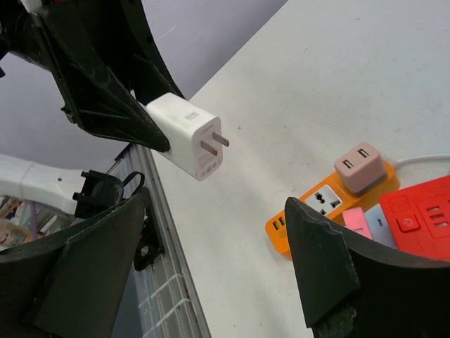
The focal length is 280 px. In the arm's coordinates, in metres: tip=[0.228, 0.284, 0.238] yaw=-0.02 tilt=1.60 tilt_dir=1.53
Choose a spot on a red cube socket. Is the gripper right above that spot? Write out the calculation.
Red cube socket: pixel (416, 210)
Spot straight below the gripper: (341, 303)
Gap right in the image ≈ 0.093 m
Gap up in the image ≈ 0.029 m
Image right, in the arm's axes = (cos(yaw), sin(yaw)) = (cos(-0.02), sin(-0.02)) = (1.000, -0.020)
Image up, in the arm's axes = (-sin(yaw), cos(yaw)) = (0.020, 1.000)
Move = gap right × image right + gap up × image up = 0.093 × (1.000, -0.020) + 0.029 × (0.020, 1.000) = (0.094, 0.027) m
Goal = tip + move = (0.228, 0.284) + (0.094, 0.027) = (0.322, 0.311) m
Length of the move = √(0.094² + 0.027²) = 0.098 m
Lined up (within 0.02 m)? 0.098 ≥ 0.02, so no
